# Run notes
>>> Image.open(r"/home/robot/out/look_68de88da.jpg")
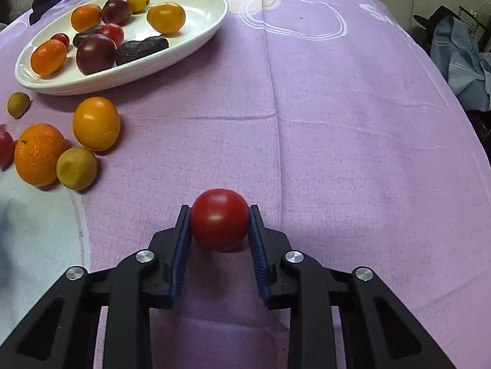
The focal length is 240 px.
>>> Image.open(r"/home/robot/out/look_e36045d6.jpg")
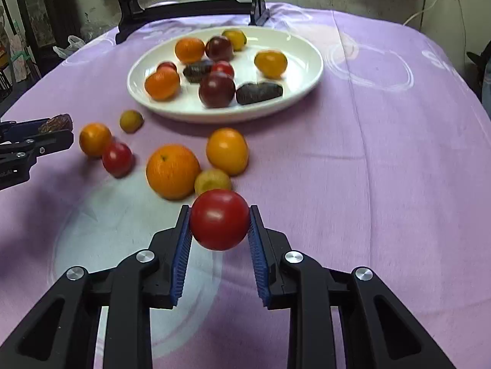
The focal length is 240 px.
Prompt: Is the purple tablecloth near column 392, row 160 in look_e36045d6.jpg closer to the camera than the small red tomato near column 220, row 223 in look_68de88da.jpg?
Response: no

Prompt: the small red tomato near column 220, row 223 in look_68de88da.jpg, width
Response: about 0.028 m

